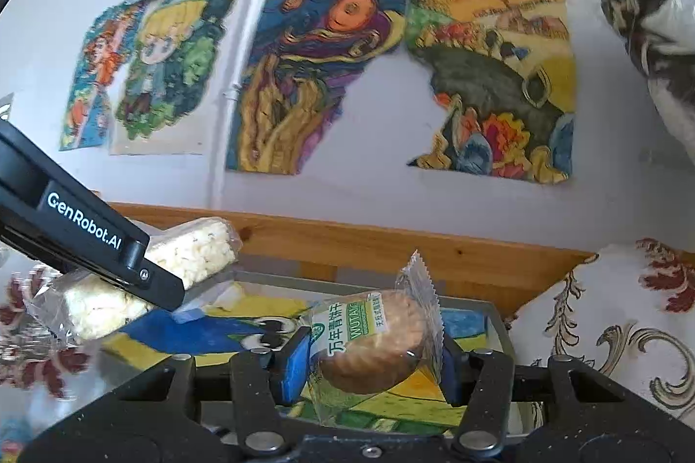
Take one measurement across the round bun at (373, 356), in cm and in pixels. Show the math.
Actual size ≈ 4.3 cm
Edges: (343, 390), (420, 307)
Apparent size = √((420 - 343)² + (390 - 307)²) = 113 px
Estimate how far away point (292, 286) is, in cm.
47.3
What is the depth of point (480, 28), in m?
0.47
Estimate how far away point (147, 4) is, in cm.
56.1
